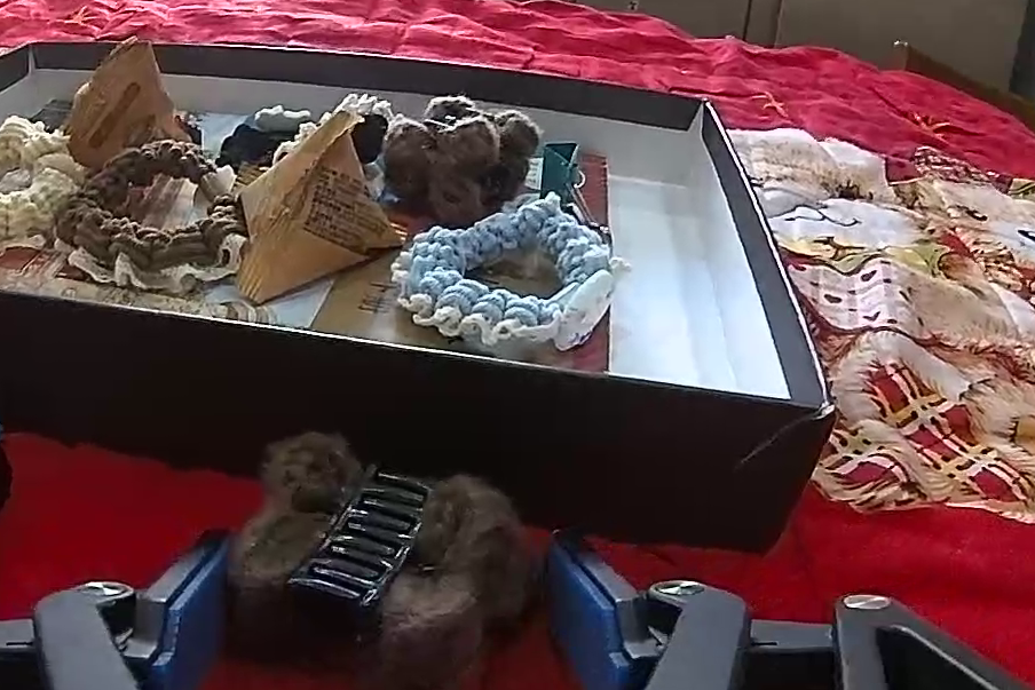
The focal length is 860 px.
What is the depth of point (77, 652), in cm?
7.7
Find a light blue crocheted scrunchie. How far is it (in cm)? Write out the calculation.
Position in the image: (443, 295)
Endpoints: (411, 314), (612, 256)
Size in the image = √((612 - 411)² + (314 - 256)²) = 209 px
Physical size ≈ 6.0 cm
Distance from the camera = focal length × physical size / size in the image = 860 × 6.0 / 209 = 24.7 cm
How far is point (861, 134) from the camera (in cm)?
42.9
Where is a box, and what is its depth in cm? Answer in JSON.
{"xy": [697, 439], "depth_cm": 16.6}
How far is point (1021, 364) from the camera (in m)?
0.249
